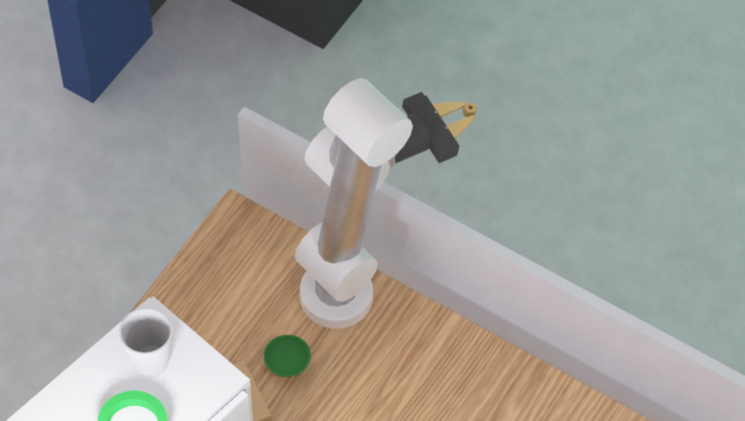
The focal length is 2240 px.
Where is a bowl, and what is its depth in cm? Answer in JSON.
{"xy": [286, 355], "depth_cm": 383.9}
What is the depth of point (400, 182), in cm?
510.6
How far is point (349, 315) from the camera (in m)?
3.85
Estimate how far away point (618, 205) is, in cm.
507.8
